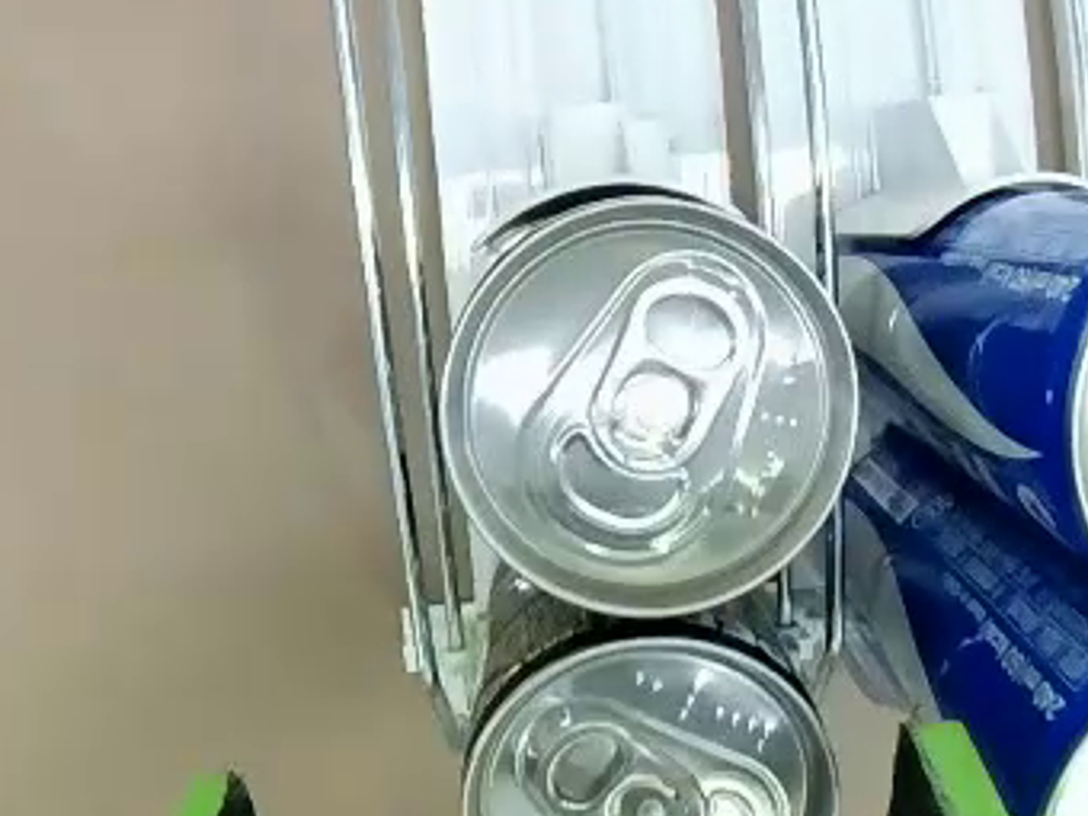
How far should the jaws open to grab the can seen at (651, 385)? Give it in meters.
0.051 m.

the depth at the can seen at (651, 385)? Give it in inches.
5.5 in.

